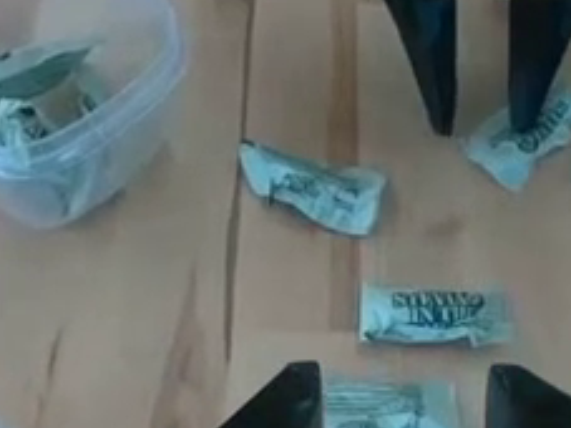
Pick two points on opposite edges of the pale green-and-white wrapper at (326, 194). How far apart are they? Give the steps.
Actual size ≈ 4.9 cm
Edges: (245, 176), (378, 206)
Apparent size = √((378 - 245)² + (206 - 176)²) = 136 px
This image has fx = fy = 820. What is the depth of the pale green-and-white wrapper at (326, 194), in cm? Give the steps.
Distance = focal length · actual size / apparent size = 820 · 4.9 / 136 = 29.5 cm
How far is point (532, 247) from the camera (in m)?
0.300
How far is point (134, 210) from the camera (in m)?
0.288
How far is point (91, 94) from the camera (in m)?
0.280
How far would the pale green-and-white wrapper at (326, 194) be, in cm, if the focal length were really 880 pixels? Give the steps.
Distance = focal length · actual size / apparent size = 880 · 4.9 / 136 = 31.7 cm
